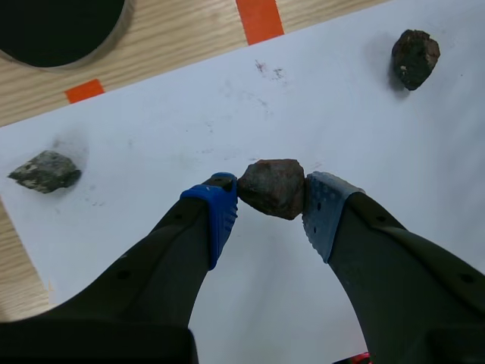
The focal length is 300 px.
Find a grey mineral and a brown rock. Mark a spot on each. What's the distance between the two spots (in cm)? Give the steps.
Grey mineral: at (51, 171), depth ≈ 14.9 cm
Brown rock: at (271, 183), depth ≈ 13.0 cm
Gap in the image plane ≈ 10.9 cm
Depth gap = 14.9 - 13.0 = 1.9 cm
Total distance = √(gap in the image plane² + depth gap²) = √(10.9² + 1.9²) = 11.1 cm
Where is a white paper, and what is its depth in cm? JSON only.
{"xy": [308, 95], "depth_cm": 16.6}
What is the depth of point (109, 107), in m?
0.16
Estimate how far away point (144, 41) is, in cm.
15.6
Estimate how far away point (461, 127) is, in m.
0.17
